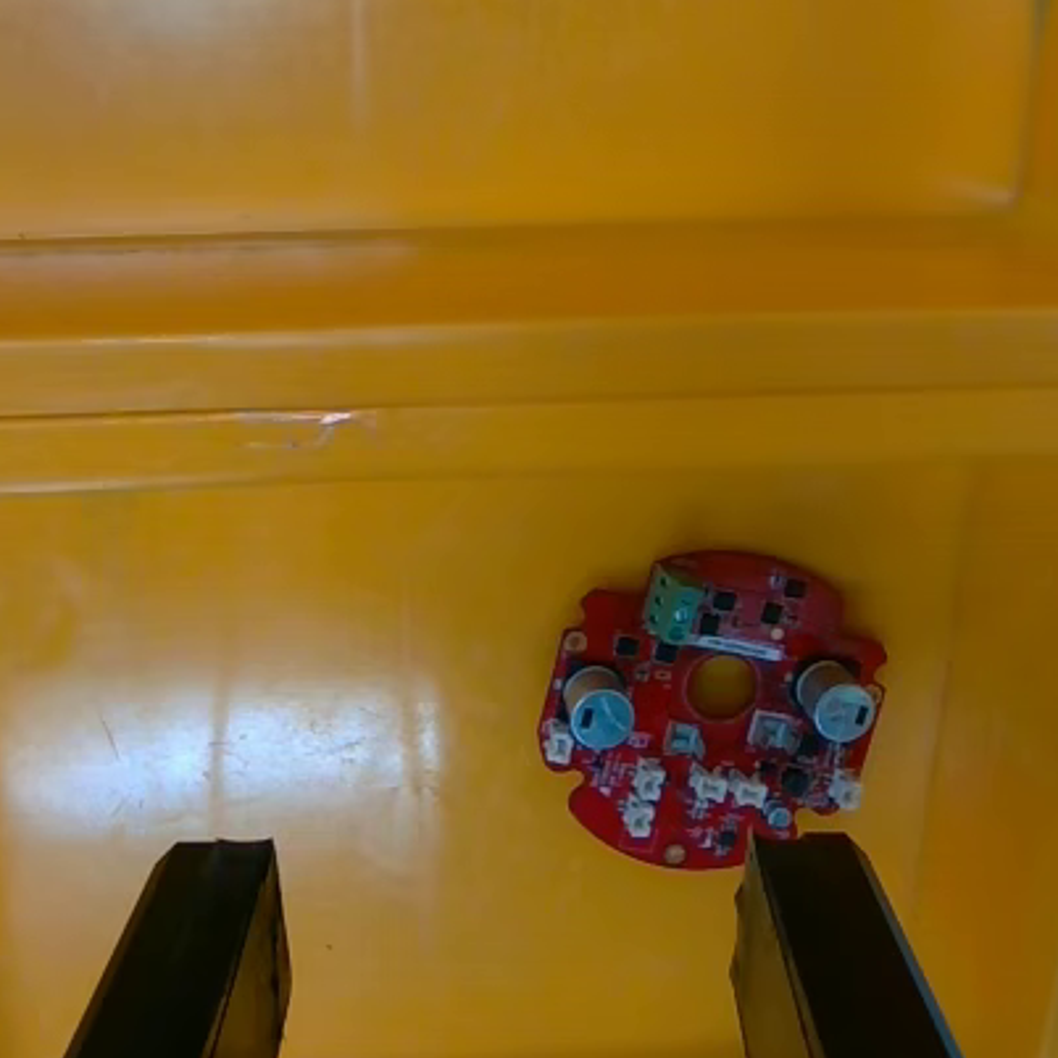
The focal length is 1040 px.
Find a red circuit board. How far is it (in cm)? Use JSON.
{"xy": [677, 785], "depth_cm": 27.8}
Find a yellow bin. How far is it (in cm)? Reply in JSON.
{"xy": [348, 148], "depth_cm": 23.5}
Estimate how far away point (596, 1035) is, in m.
0.33
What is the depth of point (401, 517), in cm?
26.5
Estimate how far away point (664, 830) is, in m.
0.28
